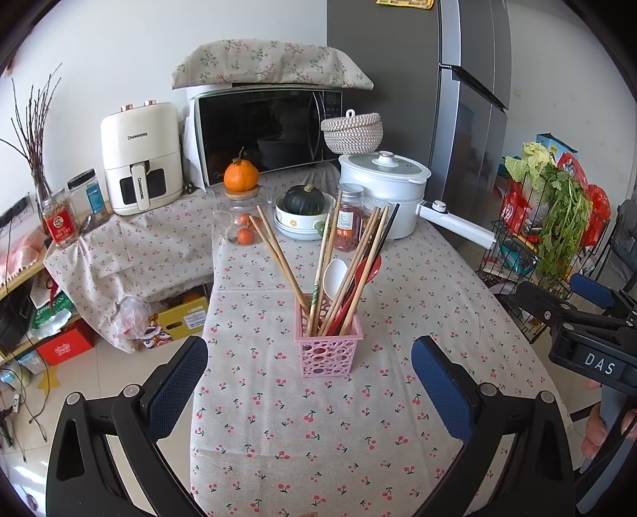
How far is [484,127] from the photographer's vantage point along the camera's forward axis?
2.317ft

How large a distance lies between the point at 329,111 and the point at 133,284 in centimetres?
77.8

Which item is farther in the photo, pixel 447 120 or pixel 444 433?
pixel 447 120

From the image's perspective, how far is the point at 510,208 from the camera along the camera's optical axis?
0.47m

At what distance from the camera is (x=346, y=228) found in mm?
528

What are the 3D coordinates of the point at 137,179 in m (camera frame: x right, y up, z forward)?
(-0.410, 0.210, 0.441)

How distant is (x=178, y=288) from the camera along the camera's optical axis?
65.8cm

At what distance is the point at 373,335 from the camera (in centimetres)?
38.5

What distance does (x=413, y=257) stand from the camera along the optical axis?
0.56 m

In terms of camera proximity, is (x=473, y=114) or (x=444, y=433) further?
(x=473, y=114)

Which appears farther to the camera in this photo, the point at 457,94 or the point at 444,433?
the point at 457,94

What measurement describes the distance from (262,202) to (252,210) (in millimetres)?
35

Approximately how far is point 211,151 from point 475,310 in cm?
70.8

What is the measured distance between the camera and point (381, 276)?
1.641 feet

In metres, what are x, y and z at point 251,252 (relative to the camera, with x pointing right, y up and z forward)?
(-0.140, 0.037, 0.554)

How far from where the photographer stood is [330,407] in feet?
0.94

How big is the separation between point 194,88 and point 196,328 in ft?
2.36

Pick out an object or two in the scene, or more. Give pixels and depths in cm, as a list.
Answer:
- red spoon (375, 266): 29.2 cm
- white spoon (335, 274): 30.5 cm
- pink perforated holder (328, 351): 28.5 cm
- cherry-print tablecloth (318, 429): 26.3 cm
